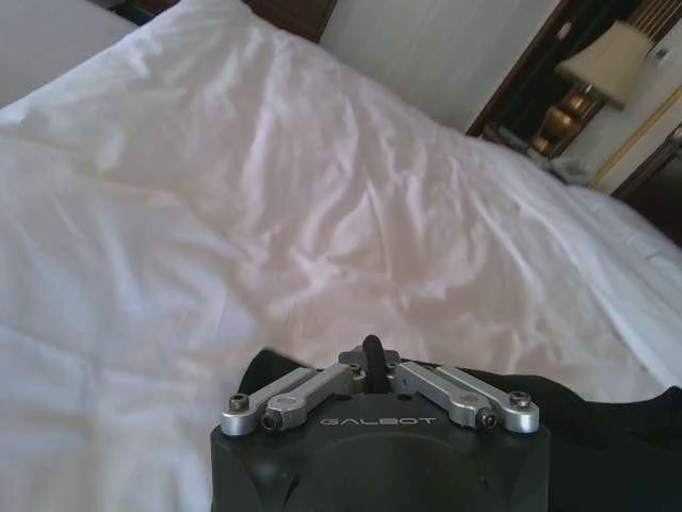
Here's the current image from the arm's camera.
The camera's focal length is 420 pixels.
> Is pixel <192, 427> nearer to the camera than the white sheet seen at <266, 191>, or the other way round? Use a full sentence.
Of the white sheet seen at <266, 191> and pixel <192, 427>, the shallower in depth is pixel <192, 427>.
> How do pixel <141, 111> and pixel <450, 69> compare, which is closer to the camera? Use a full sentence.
Comparing how far pixel <141, 111> and pixel <450, 69> are from the camera, the nearer is pixel <141, 111>.
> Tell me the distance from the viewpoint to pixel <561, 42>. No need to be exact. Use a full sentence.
The range from the camera to pixel <561, 42> is 125 in.
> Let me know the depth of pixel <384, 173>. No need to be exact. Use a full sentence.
In this image, the depth of pixel <384, 173> is roughly 33 in.
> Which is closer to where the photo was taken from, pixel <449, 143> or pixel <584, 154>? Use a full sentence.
For pixel <449, 143> versus pixel <584, 154>, closer to the camera is pixel <449, 143>.
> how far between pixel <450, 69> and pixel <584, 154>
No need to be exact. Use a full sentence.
Between pixel <450, 69> and pixel <584, 154>, the distance is 56 in.
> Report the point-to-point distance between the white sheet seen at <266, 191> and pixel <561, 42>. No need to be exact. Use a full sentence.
The vector from the white sheet seen at <266, 191> to pixel <561, 42> has a length of 138 in.
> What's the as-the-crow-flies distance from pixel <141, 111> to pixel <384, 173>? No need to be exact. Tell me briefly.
Straight-line distance, pixel <141, 111> to pixel <384, 173>: 18 in.
